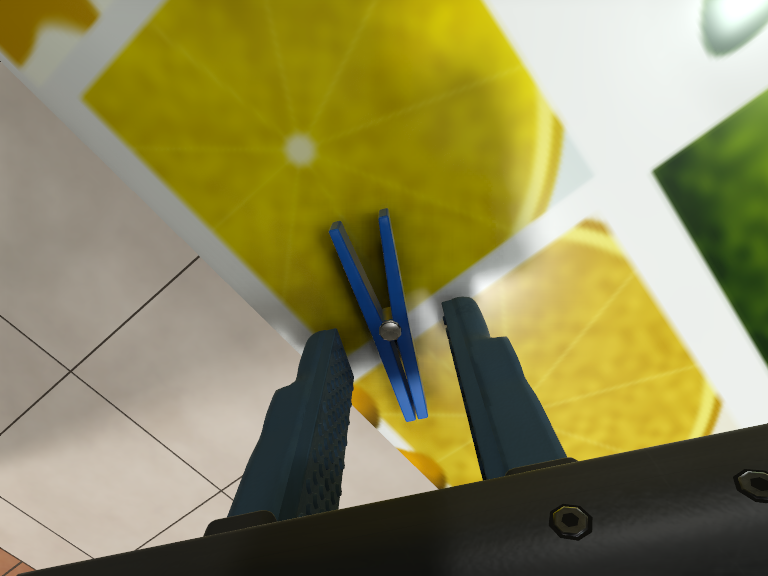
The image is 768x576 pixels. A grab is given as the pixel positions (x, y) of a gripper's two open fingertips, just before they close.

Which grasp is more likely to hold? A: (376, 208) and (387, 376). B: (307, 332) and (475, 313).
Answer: B

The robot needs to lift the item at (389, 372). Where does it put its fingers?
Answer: [[335, 327], [443, 309]]

